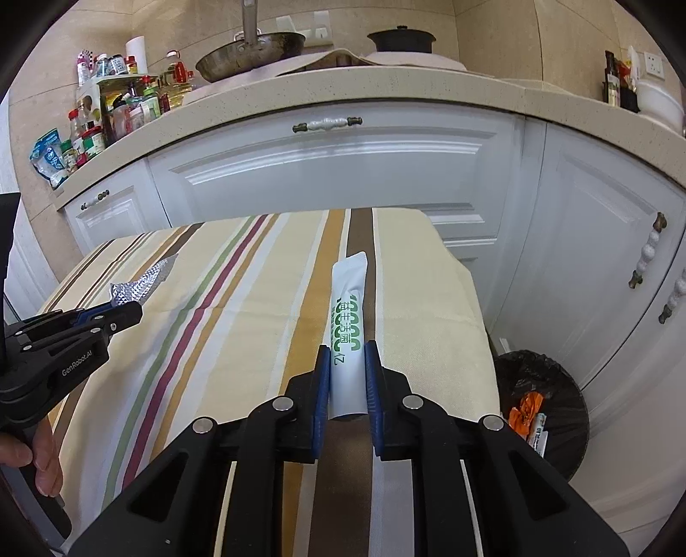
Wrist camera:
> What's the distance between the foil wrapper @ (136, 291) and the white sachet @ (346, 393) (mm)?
That's roughly 179 mm.
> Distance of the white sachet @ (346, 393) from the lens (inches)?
4.0 in.
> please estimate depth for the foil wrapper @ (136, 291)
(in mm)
Looks like 159 mm.
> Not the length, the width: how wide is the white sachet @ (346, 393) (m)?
0.015 m
